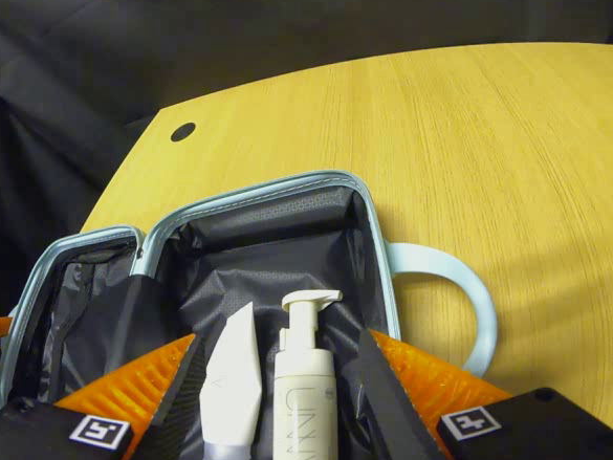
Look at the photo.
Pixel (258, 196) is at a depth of 32 cm.
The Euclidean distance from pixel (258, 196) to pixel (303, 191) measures 4 cm.
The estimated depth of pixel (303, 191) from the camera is 31 cm.
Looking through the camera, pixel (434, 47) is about 54 cm away.
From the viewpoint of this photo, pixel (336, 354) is 26 cm away.
